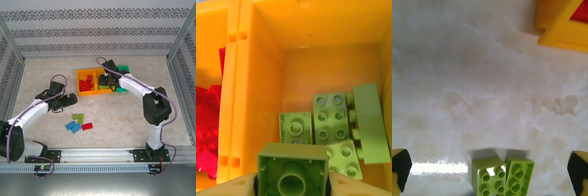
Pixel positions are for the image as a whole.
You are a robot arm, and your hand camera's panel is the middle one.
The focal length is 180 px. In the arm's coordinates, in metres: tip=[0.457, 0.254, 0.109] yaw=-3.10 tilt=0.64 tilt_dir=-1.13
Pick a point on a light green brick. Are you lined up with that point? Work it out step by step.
Light green brick: pixel (292, 181)
Going straight down, the gripper lands at: (291, 182)
Offset right in the image ≈ 0.001 m
Offset up in the image ≈ 0.001 m
Image right, in the arm's axes = (cos(yaw), sin(yaw)) = (cos(-3.10), sin(-3.10)) = (-0.999, -0.042)
Image up, in the arm's axes = (-sin(yaw), cos(yaw)) = (0.042, -0.999)
Move = offset right × image right + offset up × image up = 0.001 × (-0.999, -0.042) + 0.001 × (0.042, -0.999) = (-0.001, -0.001) m
New position = tip + move = (0.457, 0.254) + (-0.001, -0.001) = (0.456, 0.253) m
Length of the move = √((-0.001)² + (-0.001)²) = 0.001 m
Lined up (within 0.02 m)? 0.001 < 0.02, so yes
